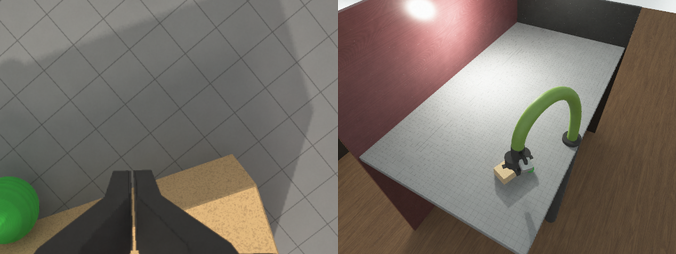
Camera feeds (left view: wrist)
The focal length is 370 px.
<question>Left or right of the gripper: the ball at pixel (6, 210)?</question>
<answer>left</answer>
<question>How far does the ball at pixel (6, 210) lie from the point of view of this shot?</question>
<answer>185 millimetres</answer>
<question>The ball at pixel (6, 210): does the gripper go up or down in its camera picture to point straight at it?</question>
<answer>down</answer>
